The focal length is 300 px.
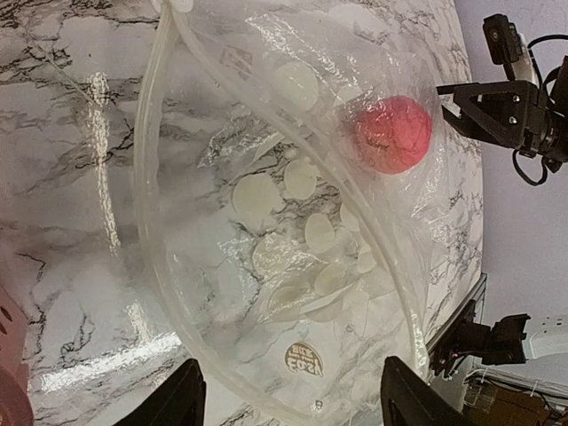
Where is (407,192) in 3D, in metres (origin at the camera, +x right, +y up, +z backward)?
(0.134, 0.031, -0.322)

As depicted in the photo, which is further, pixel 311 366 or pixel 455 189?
pixel 455 189

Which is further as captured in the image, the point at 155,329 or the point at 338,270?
the point at 338,270

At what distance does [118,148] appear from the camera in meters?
0.14

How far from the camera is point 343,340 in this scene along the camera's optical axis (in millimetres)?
262

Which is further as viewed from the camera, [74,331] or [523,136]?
[523,136]

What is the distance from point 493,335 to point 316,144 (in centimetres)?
46.8

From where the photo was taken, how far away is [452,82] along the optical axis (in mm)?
423

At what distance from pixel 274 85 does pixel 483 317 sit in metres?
0.76

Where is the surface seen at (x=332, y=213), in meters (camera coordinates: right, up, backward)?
(0.035, 0.005, -0.241)

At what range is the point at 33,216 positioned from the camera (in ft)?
0.36

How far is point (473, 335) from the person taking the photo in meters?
0.45

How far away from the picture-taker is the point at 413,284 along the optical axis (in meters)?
0.35

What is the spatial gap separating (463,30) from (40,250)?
784 mm

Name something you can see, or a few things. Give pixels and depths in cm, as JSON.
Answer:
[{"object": "zip-top bag", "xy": [266, 204], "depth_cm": 19.9}]

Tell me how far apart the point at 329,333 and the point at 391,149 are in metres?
0.16

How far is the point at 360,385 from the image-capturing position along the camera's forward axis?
0.29 meters

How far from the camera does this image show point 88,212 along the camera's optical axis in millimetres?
128
